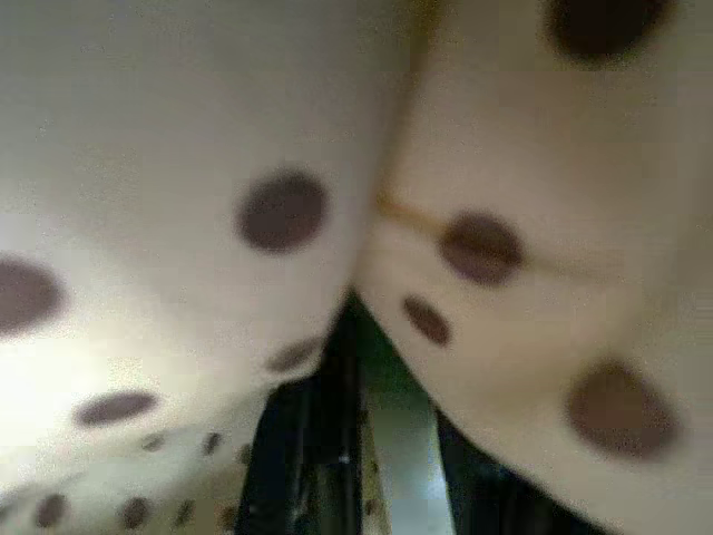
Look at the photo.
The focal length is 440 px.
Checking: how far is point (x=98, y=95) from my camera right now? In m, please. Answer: roughly 0.034 meters
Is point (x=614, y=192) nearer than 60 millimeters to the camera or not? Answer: yes
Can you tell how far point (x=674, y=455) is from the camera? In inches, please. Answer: roughly 1.3 inches
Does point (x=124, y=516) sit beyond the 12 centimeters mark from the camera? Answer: no
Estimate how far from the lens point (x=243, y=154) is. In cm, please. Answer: roughly 3.9 centimeters
